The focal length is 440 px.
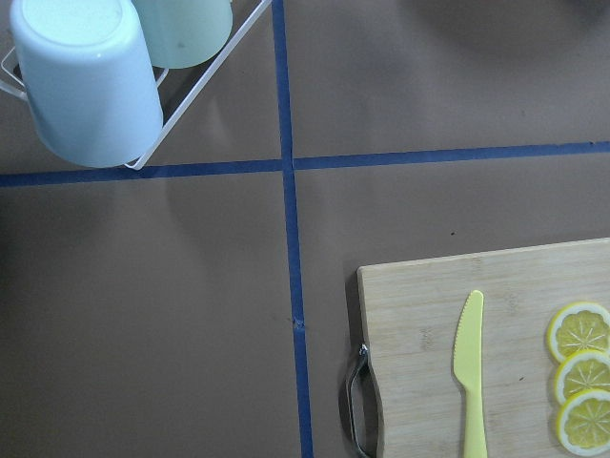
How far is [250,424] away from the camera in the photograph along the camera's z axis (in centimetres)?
36.9

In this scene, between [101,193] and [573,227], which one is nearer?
[101,193]

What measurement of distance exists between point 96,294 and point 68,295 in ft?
0.07

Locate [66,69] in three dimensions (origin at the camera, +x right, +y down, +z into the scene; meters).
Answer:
(-0.114, -0.077, 0.211)

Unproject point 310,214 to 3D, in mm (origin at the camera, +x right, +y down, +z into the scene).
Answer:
(4, -15, 372)

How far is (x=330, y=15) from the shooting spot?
1.223 feet

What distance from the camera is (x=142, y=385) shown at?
363 millimetres

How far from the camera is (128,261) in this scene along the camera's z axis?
363 mm

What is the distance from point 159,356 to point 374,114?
0.883 ft

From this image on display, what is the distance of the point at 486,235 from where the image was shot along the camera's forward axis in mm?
381

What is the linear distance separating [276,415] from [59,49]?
0.996 ft

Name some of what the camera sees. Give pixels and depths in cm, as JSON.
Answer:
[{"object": "wooden cutting board", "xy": [419, 315], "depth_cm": 36.4}, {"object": "yellow knife", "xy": [472, 372], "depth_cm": 36.5}, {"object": "cup rack", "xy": [201, 84], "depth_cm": 36.4}]

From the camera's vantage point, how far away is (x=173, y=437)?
365 millimetres

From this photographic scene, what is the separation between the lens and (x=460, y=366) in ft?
1.20

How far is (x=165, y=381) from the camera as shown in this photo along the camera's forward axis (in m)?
0.36

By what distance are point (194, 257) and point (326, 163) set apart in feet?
0.44
